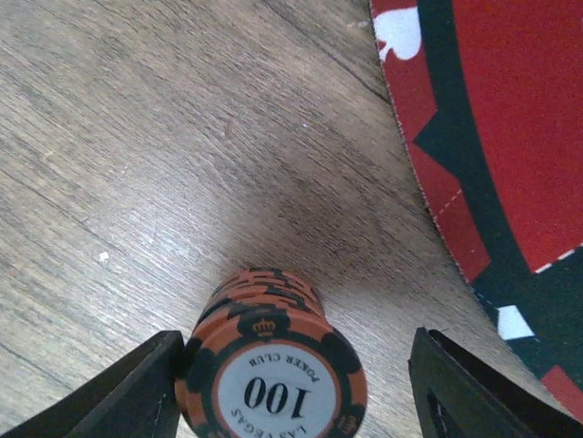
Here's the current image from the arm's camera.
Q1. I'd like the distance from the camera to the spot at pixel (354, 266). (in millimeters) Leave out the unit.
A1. 116

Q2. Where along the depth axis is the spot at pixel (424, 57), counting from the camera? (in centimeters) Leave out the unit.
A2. 10.1

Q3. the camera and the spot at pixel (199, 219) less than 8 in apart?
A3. Yep

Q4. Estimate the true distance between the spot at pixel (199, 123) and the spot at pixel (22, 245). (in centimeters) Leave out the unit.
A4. 7.0

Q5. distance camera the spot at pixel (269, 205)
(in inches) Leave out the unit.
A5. 4.5

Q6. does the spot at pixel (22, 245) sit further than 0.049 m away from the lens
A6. Yep

